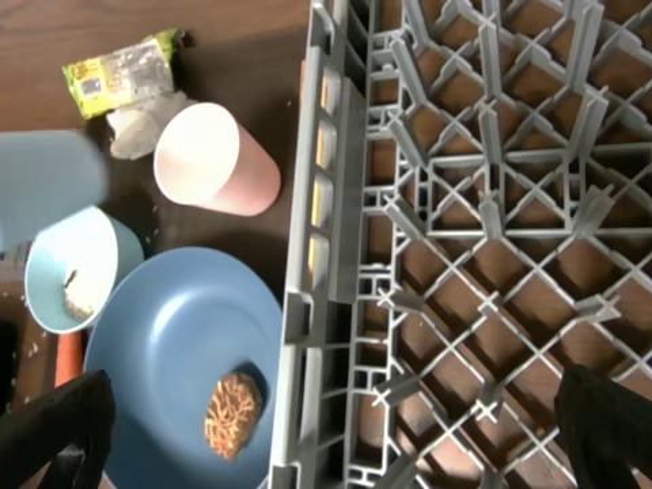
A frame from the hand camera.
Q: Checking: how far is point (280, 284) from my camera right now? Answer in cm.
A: Roughly 36.7 cm.
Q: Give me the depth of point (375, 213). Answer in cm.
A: Roughly 34.2 cm.
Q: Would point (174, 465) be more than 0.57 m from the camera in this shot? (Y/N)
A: N.
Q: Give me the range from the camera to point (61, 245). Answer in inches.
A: Roughly 17.2 in.
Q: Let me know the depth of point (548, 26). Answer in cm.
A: Roughly 31.6 cm.
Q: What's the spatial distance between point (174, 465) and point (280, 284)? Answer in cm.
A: Roughly 17.3 cm.
